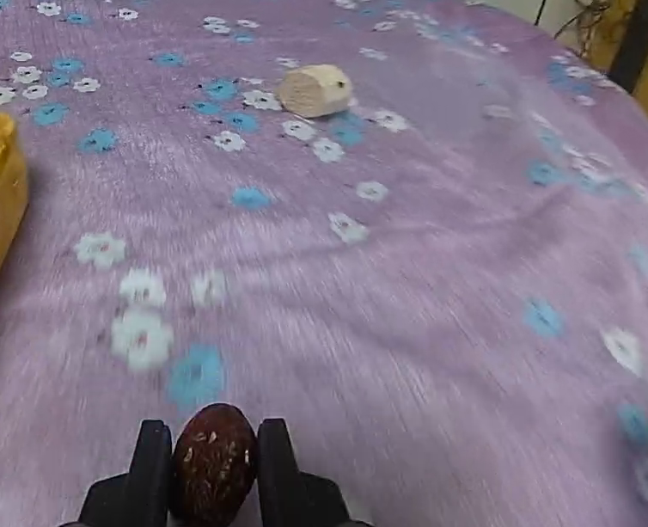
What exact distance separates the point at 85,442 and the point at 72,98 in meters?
0.228

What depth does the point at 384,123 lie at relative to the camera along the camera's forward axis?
333 millimetres

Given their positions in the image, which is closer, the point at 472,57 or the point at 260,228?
the point at 260,228

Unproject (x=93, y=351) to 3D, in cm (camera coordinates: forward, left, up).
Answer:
(16.8, 7.8, -3.0)

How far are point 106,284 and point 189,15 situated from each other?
0.332 metres

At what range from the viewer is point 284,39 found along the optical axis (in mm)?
414

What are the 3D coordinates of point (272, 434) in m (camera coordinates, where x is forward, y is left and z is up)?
(0.109, 0.010, -0.037)

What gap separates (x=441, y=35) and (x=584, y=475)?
45.3 cm

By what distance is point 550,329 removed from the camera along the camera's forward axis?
0.762 feet

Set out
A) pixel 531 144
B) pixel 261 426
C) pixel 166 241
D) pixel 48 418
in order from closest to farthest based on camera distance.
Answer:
pixel 261 426 → pixel 48 418 → pixel 166 241 → pixel 531 144

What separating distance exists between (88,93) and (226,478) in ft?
0.904

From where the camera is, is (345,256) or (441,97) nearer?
(345,256)

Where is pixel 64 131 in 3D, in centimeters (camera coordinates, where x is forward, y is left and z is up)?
(25.8, 13.8, 7.4)

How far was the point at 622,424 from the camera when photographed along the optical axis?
20.2 centimetres

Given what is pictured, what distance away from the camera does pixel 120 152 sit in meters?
0.254

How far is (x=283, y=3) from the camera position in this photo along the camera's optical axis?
497mm

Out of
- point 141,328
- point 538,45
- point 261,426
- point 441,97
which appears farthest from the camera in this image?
point 538,45

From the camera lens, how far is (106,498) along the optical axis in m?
0.082

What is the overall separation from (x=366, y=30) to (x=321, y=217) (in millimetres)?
304

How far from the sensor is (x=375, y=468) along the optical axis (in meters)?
0.162

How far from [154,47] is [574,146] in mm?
328

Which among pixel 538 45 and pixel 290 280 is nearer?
pixel 290 280

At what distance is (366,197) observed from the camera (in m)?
0.268
